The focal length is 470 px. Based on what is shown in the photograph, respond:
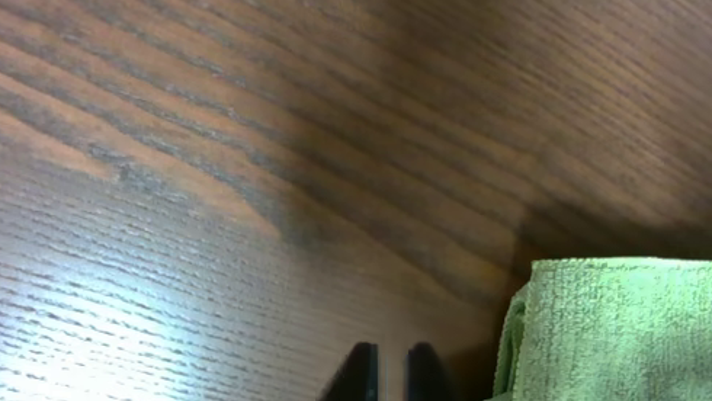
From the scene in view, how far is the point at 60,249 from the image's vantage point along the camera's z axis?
0.543 ft

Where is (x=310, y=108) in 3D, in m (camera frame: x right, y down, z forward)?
(-0.017, -0.035, 0.181)

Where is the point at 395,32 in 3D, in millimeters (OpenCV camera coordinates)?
(16, -67, 186)

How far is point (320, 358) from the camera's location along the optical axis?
0.187 m

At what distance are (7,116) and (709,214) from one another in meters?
0.303

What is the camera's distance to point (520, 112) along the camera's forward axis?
20.0cm

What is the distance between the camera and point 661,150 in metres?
0.218

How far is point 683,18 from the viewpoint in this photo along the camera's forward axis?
8.50 inches

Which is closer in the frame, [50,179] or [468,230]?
[50,179]

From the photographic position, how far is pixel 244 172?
0.582 ft

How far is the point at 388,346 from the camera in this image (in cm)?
19.3

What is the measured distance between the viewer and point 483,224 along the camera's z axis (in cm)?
19.9

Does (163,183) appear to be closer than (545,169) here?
Yes

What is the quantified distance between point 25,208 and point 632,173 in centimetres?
24.7

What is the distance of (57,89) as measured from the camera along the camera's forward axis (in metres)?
0.163

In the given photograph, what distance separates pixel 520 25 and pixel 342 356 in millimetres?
158

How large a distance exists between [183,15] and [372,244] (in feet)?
0.357

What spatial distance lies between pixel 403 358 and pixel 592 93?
5.69 inches

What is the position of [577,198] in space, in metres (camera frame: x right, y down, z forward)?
(0.101, -0.001, 0.209)

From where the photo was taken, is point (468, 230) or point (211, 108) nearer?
point (211, 108)

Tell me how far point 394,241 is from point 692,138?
0.529 feet
